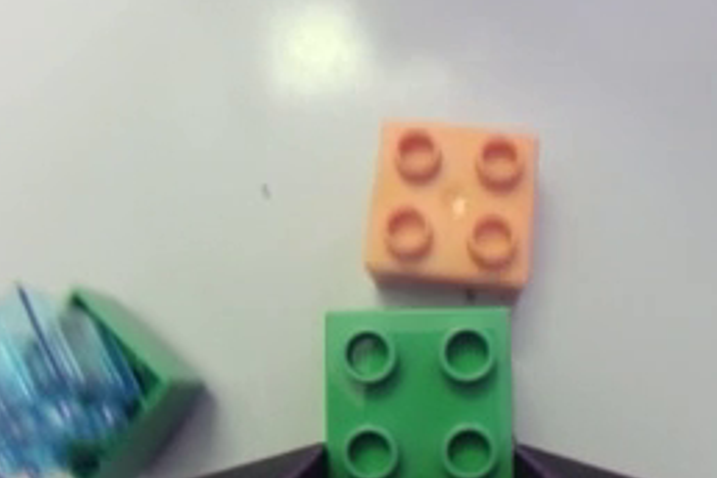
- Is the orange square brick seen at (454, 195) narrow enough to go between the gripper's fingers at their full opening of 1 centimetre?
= Nope
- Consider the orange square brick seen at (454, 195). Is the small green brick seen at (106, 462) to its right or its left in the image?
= left
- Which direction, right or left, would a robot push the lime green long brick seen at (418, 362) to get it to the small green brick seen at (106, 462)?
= left
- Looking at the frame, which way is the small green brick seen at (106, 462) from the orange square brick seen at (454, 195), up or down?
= down
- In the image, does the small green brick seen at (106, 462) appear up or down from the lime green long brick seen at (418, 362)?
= down
